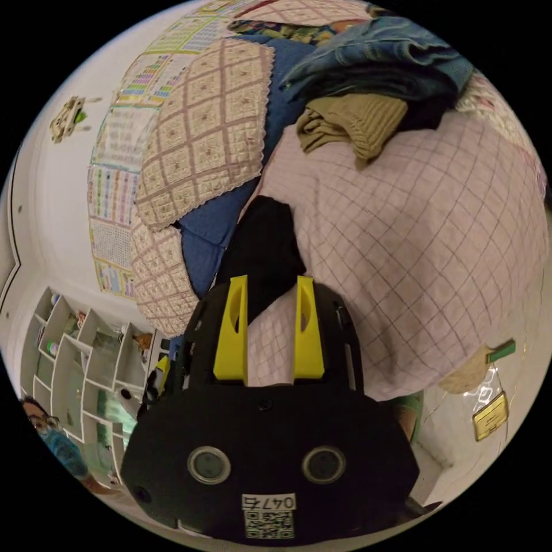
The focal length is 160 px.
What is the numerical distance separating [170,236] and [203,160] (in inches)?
18.45

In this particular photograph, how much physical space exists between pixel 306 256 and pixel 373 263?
0.104 metres

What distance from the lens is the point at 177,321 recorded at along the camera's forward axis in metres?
1.074

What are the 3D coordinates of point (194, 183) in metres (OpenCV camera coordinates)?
(-0.353, -0.411, 0.569)

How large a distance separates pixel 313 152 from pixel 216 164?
42.6 centimetres

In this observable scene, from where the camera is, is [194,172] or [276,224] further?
[194,172]

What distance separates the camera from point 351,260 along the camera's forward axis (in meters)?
0.160

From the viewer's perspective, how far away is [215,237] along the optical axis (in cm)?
77.5

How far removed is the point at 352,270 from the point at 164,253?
99.0 cm

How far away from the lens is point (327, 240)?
19.9 centimetres

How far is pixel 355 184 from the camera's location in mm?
176

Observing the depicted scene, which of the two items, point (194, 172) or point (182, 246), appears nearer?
point (194, 172)

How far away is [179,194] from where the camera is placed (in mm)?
613

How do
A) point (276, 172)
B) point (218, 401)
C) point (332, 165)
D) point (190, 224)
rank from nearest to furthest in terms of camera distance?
point (218, 401), point (332, 165), point (276, 172), point (190, 224)

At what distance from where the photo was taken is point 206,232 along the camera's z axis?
2.450 ft

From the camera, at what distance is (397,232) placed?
0.398 ft

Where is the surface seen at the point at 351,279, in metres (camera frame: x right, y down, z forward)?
(0.077, 0.001, 0.156)

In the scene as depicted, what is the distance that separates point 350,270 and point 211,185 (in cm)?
65.3

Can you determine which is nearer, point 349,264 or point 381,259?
point 381,259

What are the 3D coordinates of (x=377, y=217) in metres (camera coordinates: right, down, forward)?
(0.105, -0.065, 0.142)

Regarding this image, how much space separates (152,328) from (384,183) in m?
2.458

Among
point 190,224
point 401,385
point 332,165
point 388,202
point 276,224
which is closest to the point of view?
point 401,385

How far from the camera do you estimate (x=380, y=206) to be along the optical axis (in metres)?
0.140
